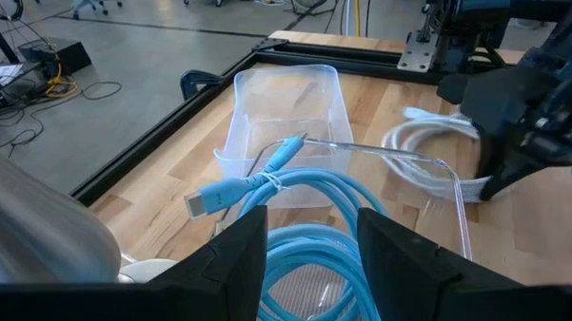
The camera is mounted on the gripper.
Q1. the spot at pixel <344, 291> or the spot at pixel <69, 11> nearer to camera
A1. The spot at pixel <344, 291>.

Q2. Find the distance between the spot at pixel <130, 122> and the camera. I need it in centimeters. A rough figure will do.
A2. 220 cm.

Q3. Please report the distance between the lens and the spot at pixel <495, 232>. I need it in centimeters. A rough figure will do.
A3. 30 cm.

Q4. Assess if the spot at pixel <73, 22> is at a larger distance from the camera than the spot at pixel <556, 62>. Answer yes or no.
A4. Yes.

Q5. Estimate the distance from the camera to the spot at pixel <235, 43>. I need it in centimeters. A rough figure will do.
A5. 316 cm.

